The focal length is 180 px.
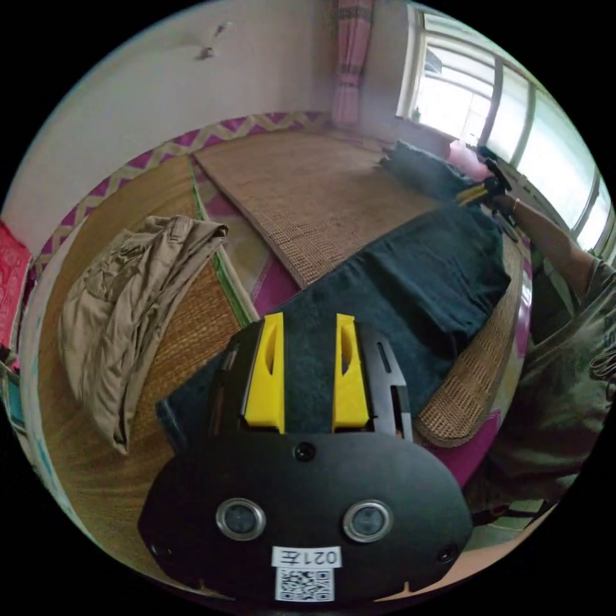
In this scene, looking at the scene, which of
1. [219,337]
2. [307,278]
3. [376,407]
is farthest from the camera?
[307,278]

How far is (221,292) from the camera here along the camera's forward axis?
0.830 feet

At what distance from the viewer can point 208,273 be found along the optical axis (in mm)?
267

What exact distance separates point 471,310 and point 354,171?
0.613 m

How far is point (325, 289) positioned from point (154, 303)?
26.1 centimetres

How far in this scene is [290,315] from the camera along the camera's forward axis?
0.244m

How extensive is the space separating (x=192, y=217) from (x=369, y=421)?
0.516m

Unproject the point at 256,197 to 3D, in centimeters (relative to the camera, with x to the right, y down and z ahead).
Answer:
(-14.1, -30.3, 40.8)

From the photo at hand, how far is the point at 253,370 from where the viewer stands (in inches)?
3.18

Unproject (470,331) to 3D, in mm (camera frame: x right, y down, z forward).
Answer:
(274, 29, 239)

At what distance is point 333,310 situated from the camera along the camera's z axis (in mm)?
257

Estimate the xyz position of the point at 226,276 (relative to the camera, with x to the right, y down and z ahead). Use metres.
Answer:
(-0.130, -0.059, 0.264)

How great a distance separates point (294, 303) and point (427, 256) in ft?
0.996

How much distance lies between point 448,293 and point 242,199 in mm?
526

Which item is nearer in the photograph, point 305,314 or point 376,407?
point 376,407

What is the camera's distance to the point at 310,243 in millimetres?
327

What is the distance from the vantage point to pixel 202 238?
0.903 ft

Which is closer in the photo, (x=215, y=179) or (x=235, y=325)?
(x=235, y=325)

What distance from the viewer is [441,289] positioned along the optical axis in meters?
0.293

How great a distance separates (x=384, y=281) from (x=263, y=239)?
9.54 inches

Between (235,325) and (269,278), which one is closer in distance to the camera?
(235,325)

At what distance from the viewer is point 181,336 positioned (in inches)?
8.57

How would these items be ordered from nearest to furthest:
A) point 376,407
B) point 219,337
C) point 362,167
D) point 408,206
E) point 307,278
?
point 376,407 → point 219,337 → point 307,278 → point 408,206 → point 362,167
